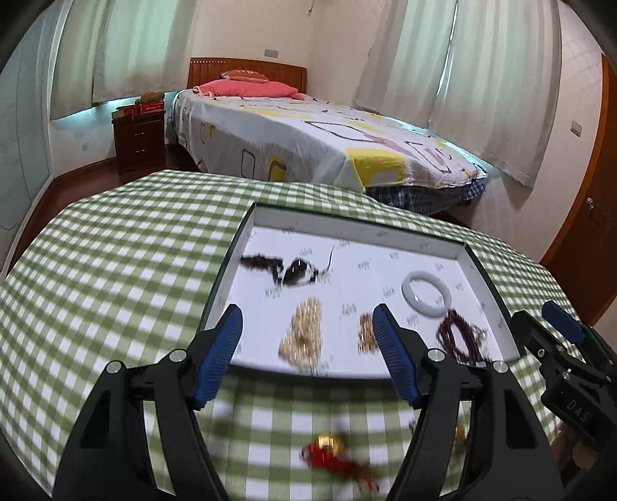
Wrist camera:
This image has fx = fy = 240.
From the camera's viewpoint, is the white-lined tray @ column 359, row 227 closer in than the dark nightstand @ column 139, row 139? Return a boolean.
true
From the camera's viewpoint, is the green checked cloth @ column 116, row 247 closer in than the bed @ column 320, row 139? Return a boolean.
true
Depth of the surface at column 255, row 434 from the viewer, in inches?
4.9
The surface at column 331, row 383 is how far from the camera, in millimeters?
164
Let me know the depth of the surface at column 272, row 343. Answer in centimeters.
18.4
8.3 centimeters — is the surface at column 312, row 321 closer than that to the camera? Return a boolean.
false
